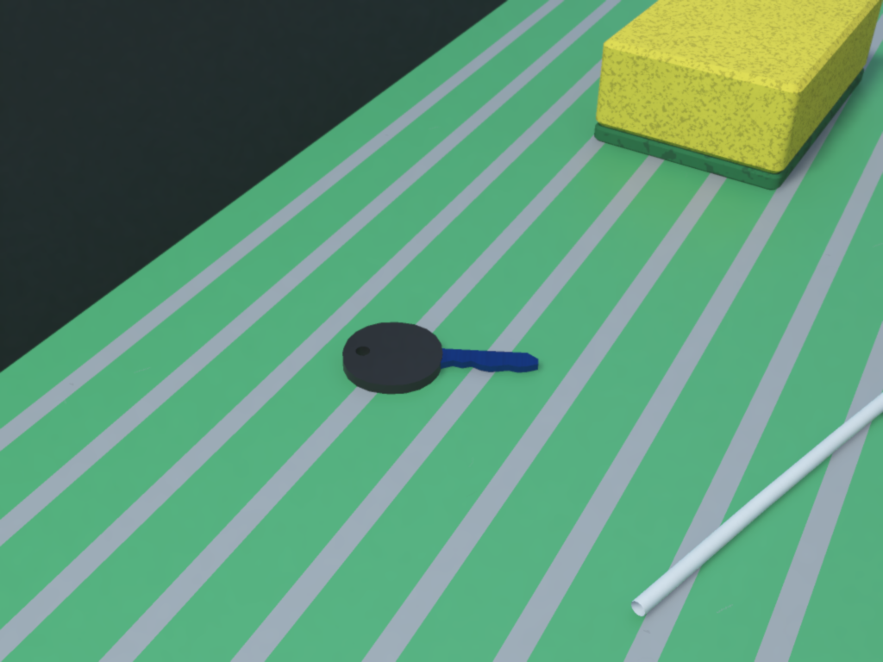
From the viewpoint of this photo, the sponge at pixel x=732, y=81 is 35.4 cm away.
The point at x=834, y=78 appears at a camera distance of 38.5 cm.
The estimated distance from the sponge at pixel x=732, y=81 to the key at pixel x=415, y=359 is 15.1 cm.
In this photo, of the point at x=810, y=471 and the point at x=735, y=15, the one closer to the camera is the point at x=810, y=471.
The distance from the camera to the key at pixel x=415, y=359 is 29.1 cm.
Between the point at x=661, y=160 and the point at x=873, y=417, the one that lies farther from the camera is the point at x=661, y=160.
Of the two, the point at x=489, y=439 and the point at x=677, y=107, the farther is the point at x=677, y=107.
